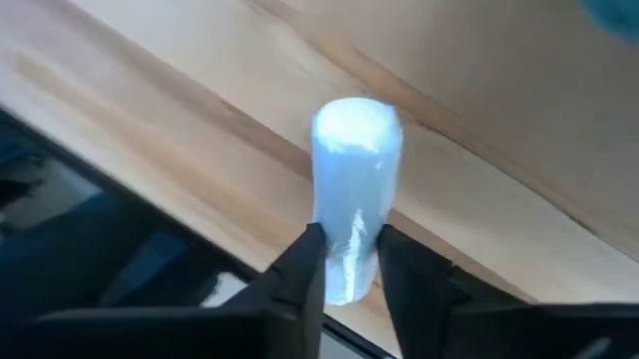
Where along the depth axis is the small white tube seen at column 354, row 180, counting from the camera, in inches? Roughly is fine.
4 in

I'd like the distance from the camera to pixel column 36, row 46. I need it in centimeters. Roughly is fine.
15 cm

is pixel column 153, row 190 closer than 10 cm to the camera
no

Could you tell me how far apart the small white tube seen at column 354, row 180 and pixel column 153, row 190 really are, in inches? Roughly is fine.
5 in

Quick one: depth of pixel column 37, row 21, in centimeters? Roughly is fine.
14 cm

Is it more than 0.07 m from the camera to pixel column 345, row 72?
yes

